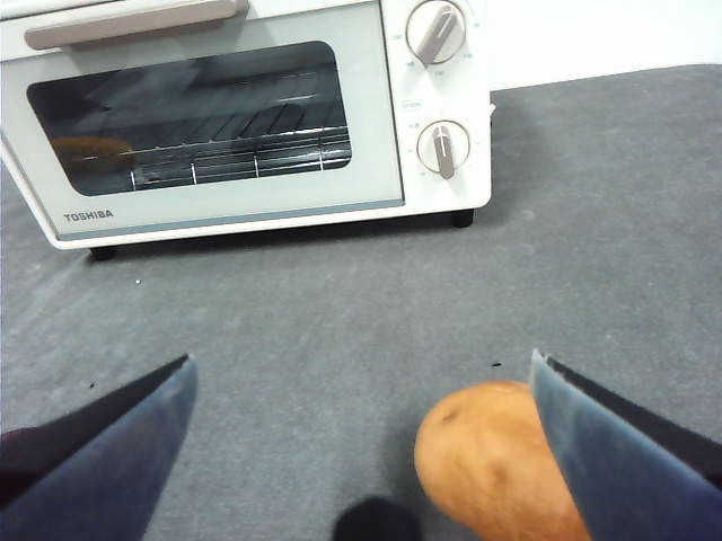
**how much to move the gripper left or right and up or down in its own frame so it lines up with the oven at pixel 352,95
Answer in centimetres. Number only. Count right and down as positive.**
[-1.1, -5.8]

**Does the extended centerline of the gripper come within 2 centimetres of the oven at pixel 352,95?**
no

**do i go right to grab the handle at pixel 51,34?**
no

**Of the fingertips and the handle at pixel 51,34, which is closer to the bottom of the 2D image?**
the fingertips

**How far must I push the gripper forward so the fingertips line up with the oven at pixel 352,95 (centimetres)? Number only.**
24.7

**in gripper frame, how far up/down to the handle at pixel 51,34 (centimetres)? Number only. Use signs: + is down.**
-9.3

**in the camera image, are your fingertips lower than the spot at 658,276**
yes

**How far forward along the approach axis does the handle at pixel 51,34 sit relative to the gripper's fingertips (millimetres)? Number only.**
217

